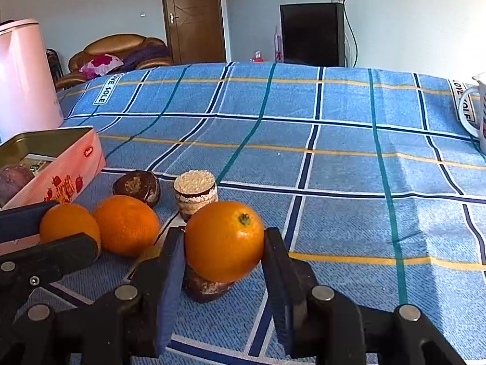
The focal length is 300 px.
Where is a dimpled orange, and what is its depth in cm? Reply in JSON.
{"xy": [224, 240], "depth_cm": 10.4}
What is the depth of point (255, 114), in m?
0.404
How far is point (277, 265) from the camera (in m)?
0.092
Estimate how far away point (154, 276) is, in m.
0.085
